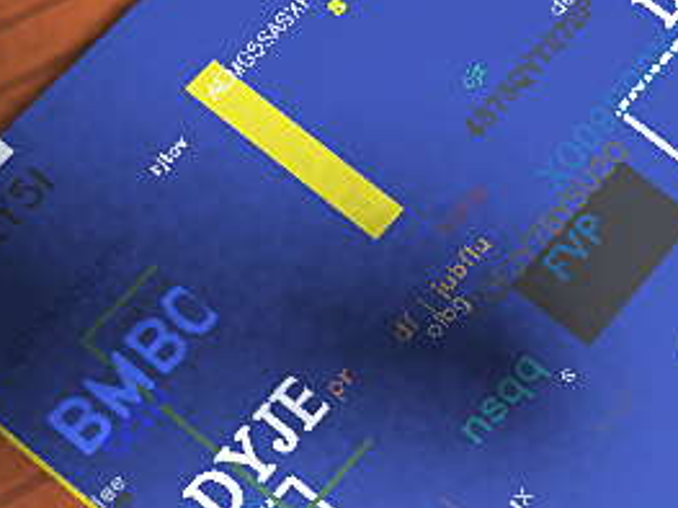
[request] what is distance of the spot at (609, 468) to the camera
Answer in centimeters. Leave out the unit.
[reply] 25.2
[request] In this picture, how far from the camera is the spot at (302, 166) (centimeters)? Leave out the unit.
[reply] 27.5
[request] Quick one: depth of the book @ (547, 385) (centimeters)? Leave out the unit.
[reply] 25.8
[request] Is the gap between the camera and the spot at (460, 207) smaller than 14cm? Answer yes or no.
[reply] No
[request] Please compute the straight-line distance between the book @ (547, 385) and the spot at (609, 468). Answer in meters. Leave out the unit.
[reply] 0.018
